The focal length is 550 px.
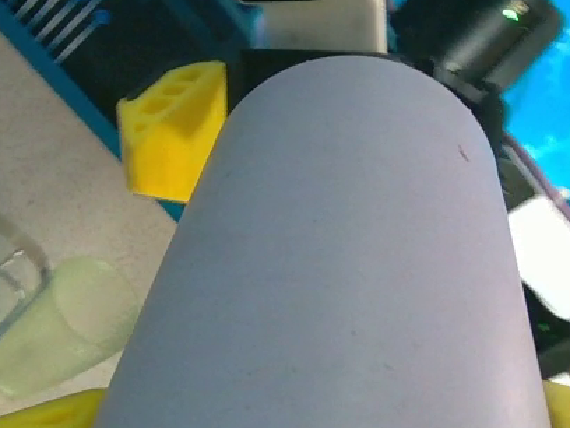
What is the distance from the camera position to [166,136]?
18.1 cm

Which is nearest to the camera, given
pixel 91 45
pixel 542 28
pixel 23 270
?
pixel 542 28

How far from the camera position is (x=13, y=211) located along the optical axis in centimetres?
54.1

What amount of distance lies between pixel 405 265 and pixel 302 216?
0.058 feet

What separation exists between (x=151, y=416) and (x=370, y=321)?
29 millimetres

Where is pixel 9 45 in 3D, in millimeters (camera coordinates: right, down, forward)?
(-341, -208, 680)

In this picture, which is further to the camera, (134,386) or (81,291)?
(81,291)

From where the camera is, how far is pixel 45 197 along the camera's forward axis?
1.925ft

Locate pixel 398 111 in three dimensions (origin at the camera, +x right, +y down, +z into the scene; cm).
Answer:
(2.3, -2.1, 10.9)

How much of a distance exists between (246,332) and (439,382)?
0.081 feet

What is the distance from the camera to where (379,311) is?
71 mm

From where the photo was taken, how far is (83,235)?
602mm

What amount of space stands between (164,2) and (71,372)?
0.48 m

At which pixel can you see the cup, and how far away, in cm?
[335, 308], 7.1 cm

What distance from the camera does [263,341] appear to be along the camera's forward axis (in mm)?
68

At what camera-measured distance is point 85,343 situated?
0.38 m

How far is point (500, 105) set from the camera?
28.6 cm

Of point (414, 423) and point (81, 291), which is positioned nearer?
point (414, 423)
